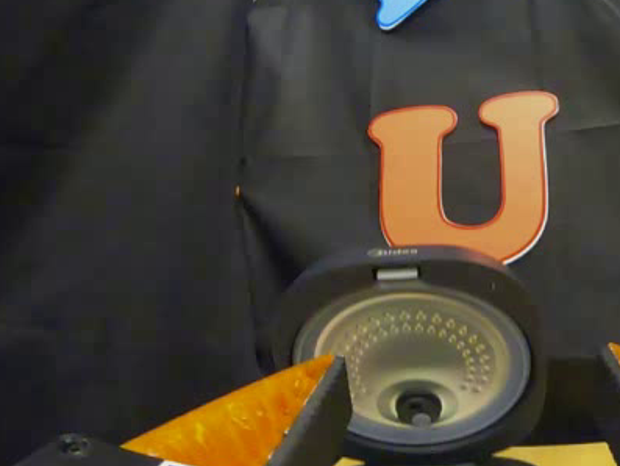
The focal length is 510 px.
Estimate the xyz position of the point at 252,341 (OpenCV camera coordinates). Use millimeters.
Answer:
(-120, 233, 926)

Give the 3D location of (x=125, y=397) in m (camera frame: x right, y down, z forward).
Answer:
(-0.348, 0.333, 0.795)

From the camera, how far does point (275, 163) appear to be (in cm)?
90.9

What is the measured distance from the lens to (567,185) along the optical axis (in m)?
0.620

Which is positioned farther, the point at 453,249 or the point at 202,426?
the point at 453,249

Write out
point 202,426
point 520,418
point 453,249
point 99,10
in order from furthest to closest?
point 99,10 → point 520,418 → point 453,249 → point 202,426

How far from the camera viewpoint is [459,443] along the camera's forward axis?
15.70 inches

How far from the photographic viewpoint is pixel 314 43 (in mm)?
925

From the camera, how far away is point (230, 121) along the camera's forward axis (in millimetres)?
959

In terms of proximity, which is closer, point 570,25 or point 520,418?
point 520,418

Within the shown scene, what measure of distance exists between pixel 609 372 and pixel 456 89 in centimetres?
70.9

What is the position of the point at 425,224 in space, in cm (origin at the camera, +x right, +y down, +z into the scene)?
(17.8, -1.4, 75.4)

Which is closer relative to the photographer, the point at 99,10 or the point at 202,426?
the point at 202,426

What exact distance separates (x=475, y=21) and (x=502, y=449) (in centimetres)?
72.0

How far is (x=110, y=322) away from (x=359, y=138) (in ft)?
1.895

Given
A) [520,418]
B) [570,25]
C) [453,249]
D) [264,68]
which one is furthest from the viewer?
[264,68]

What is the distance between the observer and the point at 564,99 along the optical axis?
2.036ft

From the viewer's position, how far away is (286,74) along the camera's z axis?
93.2 cm

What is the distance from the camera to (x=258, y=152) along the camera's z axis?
3.058ft

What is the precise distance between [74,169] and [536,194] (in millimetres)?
749

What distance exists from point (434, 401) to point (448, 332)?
87 mm

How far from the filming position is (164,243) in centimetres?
86.4

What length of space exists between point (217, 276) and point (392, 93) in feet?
1.611
